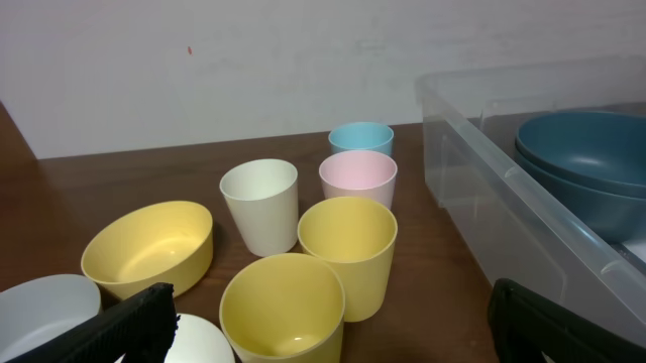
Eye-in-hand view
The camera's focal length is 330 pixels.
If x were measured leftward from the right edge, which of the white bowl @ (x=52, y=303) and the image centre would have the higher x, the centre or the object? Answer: the object
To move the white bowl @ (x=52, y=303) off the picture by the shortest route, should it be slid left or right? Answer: left
